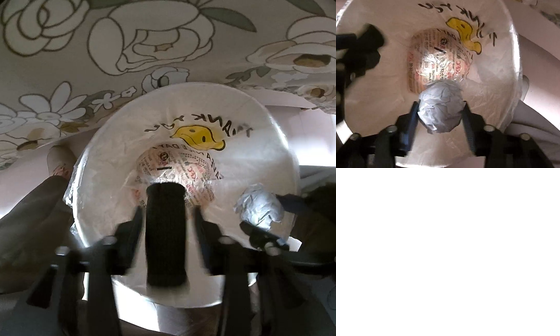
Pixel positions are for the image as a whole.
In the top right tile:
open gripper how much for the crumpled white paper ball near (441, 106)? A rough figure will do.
4 centimetres, roughly.
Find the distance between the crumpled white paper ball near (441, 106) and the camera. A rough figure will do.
The camera is 10 centimetres from the crumpled white paper ball near (441, 106).
